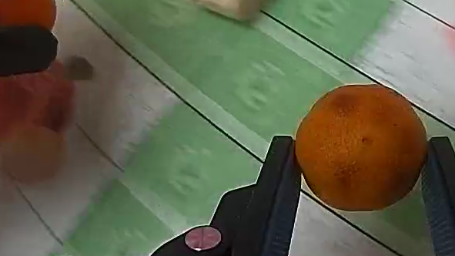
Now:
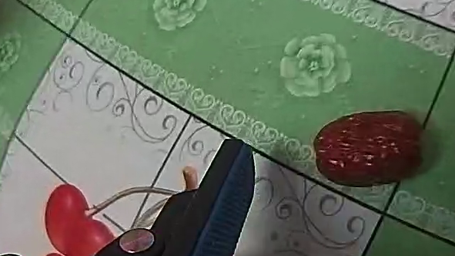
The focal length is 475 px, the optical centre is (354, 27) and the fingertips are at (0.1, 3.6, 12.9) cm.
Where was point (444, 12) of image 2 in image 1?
out of view
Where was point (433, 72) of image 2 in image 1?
out of view
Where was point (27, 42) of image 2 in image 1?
[220, 164]
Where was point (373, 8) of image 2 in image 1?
out of view
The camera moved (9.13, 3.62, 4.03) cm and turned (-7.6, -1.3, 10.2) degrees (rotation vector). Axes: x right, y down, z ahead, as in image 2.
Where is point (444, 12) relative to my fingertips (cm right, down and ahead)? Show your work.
Match in image 1: out of view, so can't triangulate
Estimated depth ≈ 15.2 cm
Right of the camera = (x - centre x) × depth / focal length = (444 - 354) × 15.2 / 475 = 2.9 cm
Down from the camera = (y - centre y) × depth / focal length = (12 - 27) × 15.2 / 475 = -0.5 cm
From the fingertips = (right, down, depth) - fingertips = (2.9, -0.5, 15.2) - (0.1, 3.6, 12.9) = (2.8, -4.1, 2.3) cm
Is that point where the fingertips would close? no
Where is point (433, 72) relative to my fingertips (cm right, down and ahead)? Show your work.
Match in image 1: out of view, so can't triangulate
Estimated depth ≈ 14.5 cm
Right of the camera = (x - centre x) × depth / focal length = (433 - 354) × 14.5 / 475 = 2.4 cm
Down from the camera = (y - centre y) × depth / focal length = (72 - 27) × 14.5 / 475 = 1.4 cm
From the fingertips = (right, down, depth) - fingertips = (2.4, 1.4, 14.5) - (0.1, 3.6, 12.9) = (2.3, -2.2, 1.6) cm
Is that point where the fingertips would close? no
